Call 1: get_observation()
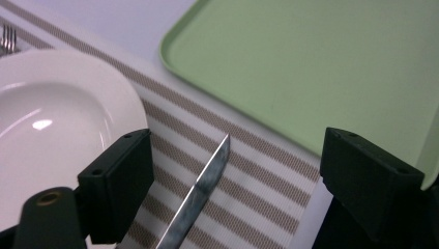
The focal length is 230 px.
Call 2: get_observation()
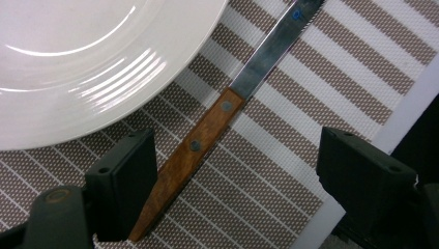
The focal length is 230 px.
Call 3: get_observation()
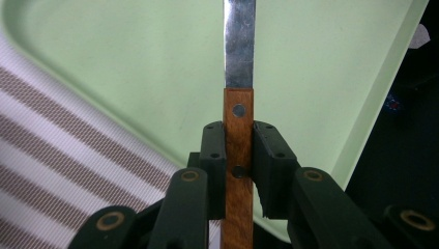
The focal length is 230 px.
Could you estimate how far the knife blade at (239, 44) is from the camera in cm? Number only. 9.0
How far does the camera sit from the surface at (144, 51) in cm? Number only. 16.7
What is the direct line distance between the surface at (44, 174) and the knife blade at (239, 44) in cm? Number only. 14.2
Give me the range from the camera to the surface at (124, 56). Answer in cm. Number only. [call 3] 16.3
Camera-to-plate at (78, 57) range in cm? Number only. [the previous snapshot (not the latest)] 12.2
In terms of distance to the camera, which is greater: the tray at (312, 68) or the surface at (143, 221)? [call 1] tray at (312, 68)
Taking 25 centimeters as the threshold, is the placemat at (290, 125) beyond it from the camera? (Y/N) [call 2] N
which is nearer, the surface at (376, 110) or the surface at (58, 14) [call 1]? surface at (376, 110)
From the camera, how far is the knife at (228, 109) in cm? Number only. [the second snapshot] 13.2
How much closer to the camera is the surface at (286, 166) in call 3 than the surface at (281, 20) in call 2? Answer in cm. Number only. 6.7
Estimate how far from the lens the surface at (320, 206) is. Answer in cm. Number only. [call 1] 18.1
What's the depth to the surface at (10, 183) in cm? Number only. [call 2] 13.3
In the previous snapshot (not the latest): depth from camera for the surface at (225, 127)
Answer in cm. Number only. 13.3
